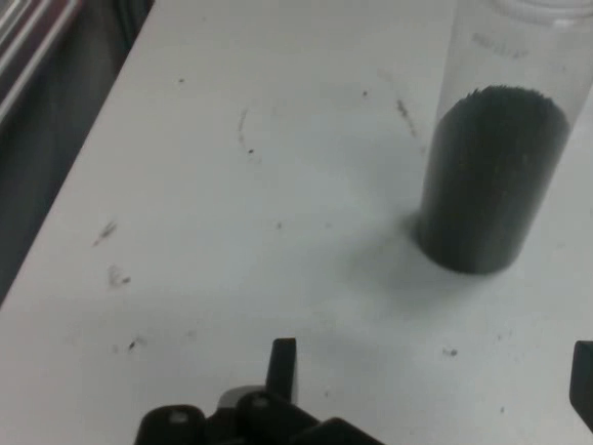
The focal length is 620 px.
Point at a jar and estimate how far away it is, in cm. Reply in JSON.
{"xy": [524, 58], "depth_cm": 24.7}
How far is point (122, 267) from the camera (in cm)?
36.2
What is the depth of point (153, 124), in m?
0.438
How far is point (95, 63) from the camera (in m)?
0.903
